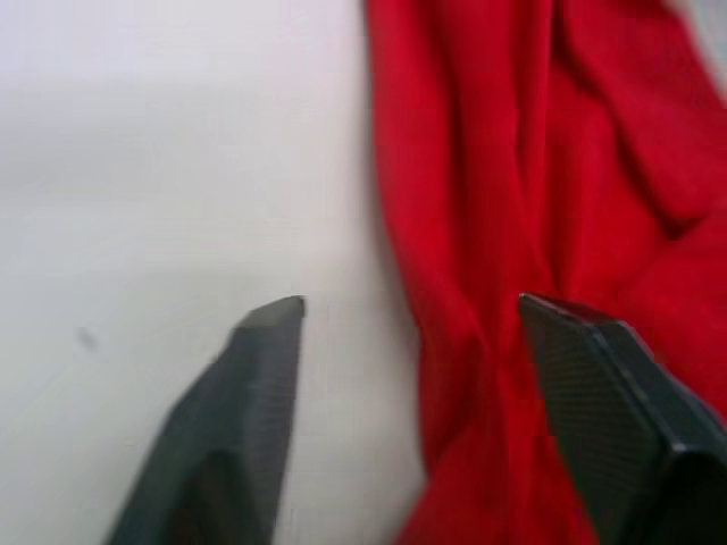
1. From the viewpoint of this shot, is the surface at column 475, row 30 under 30 cm away?
Yes.
2. Can you tell how far the surface at column 351, row 19 is from the camera, in cm? Use a full sentence.
The surface at column 351, row 19 sits 18.5 cm from the camera.
3. What distance separates the surface at column 423, row 26 from the camera, in cm? Use a full sentence.
The z-distance from the camera to the surface at column 423, row 26 is 15.9 cm.
4. Please tell me the depth of the surface at column 100, row 345 as seen from the camera. Give it in cm. Use a full sentence.
The distance from the camera to the surface at column 100, row 345 is 10.4 cm.
5. Can you measure the surface at column 502, row 358 to the surface at column 100, row 345, in cm? Reply in plain English.
Straight-line distance, the surface at column 502, row 358 to the surface at column 100, row 345: 9.6 cm.
6. If I'm looking through this camera, how far away is the surface at column 440, row 204, in cm? Use a full sentence.
The depth at the surface at column 440, row 204 is 13.1 cm.
7. Is the camera more than 23 cm away from the surface at column 502, row 358?
No.
8. Along the viewing direction, how far away is the surface at column 608, row 281, in cm? Use a full sentence.
From the viewpoint of this photo, the surface at column 608, row 281 is 13.5 cm away.
